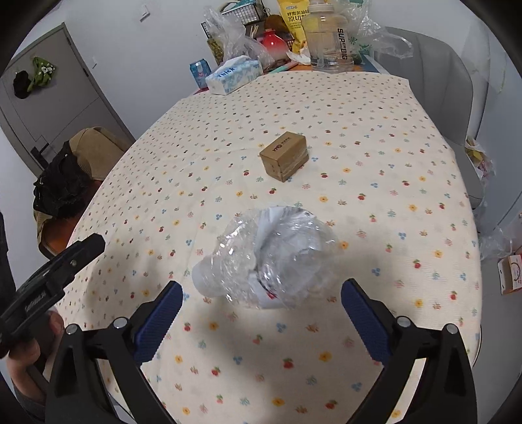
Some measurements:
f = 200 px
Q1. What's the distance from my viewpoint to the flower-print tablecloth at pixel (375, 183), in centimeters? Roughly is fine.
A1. Approximately 18 cm.

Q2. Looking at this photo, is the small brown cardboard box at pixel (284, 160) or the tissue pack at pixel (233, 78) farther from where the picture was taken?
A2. The tissue pack.

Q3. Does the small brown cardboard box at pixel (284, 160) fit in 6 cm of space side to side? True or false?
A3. True.

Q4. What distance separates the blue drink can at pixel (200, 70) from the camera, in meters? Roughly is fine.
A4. Approximately 0.52 m.

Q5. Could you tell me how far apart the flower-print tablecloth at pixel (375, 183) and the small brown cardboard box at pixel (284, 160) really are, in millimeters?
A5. Approximately 95 mm.

